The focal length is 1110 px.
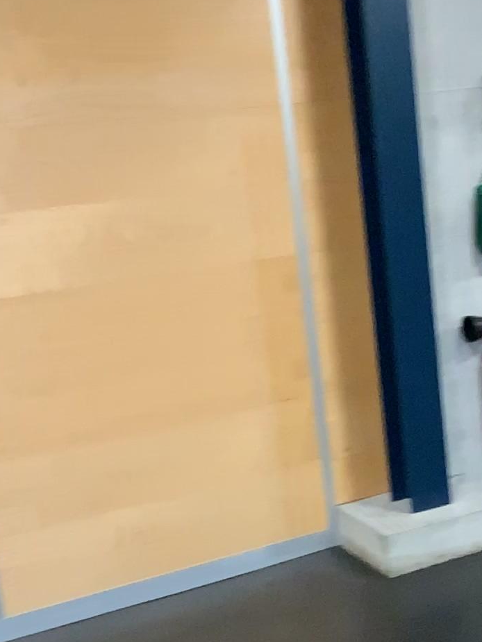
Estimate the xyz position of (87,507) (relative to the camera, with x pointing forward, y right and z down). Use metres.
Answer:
(3.59, -0.49, 0.60)

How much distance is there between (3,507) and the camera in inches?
137

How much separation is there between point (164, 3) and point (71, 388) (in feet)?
4.05

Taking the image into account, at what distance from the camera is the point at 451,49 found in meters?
3.83

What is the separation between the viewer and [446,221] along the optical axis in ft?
12.5

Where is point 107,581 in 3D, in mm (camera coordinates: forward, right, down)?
(3656, -434, 854)

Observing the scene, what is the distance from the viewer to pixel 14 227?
341 centimetres

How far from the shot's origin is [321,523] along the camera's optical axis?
3901 mm

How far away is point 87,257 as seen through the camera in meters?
3.50

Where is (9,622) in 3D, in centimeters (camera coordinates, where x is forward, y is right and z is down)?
(353, -73, 95)

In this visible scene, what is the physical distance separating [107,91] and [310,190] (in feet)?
2.45

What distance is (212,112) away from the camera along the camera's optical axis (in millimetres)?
3594

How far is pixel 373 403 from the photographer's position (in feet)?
12.8

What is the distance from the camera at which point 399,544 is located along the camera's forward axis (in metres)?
3.64
